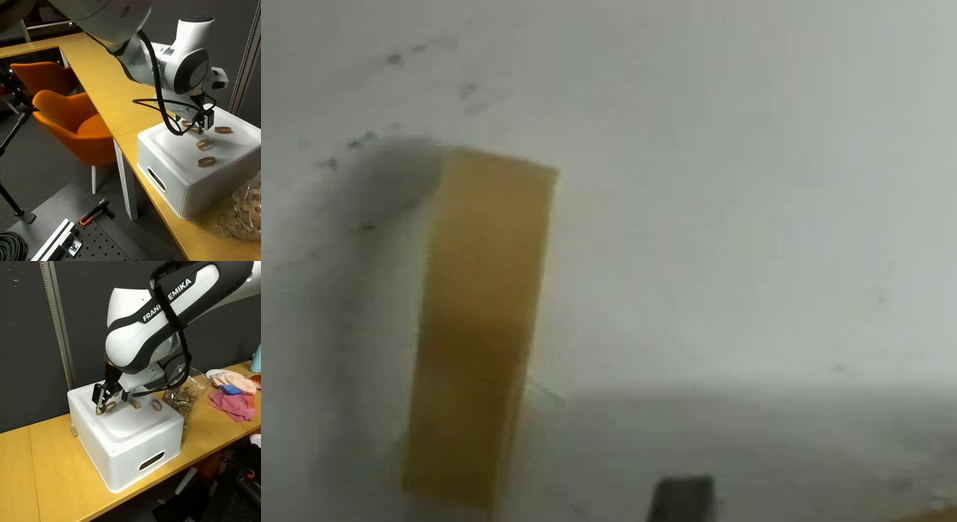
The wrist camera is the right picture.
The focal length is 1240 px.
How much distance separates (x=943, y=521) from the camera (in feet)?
0.587

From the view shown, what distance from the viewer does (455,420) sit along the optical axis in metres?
0.167

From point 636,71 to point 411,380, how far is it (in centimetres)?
5.5

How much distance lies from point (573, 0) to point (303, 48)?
0.033 meters

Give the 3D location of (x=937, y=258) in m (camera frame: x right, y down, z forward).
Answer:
(0.044, -0.001, 0.163)

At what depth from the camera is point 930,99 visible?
155 millimetres

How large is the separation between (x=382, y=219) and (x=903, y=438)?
0.255ft

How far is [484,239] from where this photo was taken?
0.155m

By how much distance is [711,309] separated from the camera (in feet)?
0.557

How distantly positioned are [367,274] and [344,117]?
0.021 meters

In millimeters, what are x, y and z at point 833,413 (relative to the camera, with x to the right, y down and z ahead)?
(32, 22, 175)

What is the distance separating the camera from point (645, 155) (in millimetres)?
161

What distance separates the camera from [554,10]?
155 millimetres

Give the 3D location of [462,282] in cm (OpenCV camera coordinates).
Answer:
(-1.7, 0.3, 15.7)

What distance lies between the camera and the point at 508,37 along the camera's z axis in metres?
0.157

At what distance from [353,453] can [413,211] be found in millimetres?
40

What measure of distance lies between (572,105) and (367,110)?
0.081 feet

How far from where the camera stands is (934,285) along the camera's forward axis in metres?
0.165
